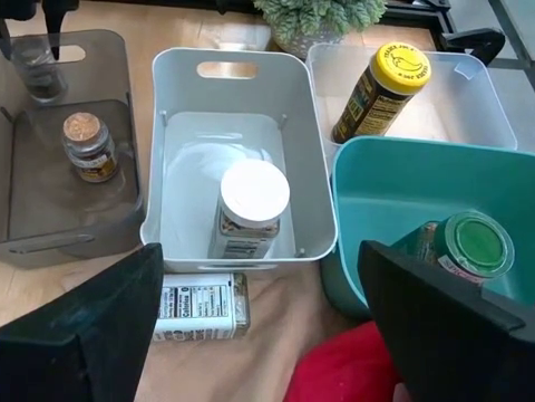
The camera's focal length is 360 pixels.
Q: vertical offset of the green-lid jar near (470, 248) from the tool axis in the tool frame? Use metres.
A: The up/down move of the end effector in its own frame that lines it up with the green-lid jar near (470, 248) is 0.052 metres down.
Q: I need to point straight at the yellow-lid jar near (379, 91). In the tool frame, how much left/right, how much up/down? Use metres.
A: It's 0.124 metres to the right and 0.036 metres up.
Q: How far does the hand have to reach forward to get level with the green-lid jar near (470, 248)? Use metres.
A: 0.107 metres or so.
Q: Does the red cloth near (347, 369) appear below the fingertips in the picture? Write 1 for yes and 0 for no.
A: 1.
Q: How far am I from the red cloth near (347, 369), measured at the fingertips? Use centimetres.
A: 20.0 centimetres in a straight line.
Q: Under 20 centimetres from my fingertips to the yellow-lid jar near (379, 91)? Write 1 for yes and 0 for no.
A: 0
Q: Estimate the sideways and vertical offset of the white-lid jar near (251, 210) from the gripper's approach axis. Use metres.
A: To line the gripper up with the white-lid jar near (251, 210) in its own frame, it should move 0.007 metres to the right and 0.029 metres down.
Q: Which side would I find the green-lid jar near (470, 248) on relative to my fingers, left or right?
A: Right, judging by the image.
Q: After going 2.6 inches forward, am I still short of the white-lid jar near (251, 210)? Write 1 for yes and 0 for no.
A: 1
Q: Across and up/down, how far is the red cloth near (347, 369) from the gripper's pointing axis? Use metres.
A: In the end effector's frame, pointing the fingers straight at the red cloth near (347, 369) calls for a shift of 0.079 metres to the right and 0.149 metres down.
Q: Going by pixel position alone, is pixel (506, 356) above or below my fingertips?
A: Pixel (506, 356) appears below the fingertips in the photo.
